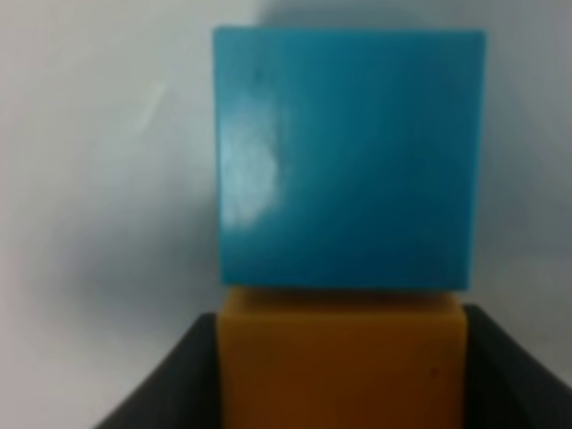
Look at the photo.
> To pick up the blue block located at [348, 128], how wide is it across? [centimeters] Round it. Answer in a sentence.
The real-world width of the blue block located at [348, 128] is close to 4 centimeters.
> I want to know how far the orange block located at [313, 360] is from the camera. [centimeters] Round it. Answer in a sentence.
The orange block located at [313, 360] lies at roughly 10 centimeters from the camera.
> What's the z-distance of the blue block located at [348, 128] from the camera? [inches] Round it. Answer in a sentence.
The distance between the lens and the blue block located at [348, 128] is 4 inches.
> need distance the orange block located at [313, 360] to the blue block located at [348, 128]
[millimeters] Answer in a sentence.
The distance separating the orange block located at [313, 360] and the blue block located at [348, 128] is roughly 39 millimeters.
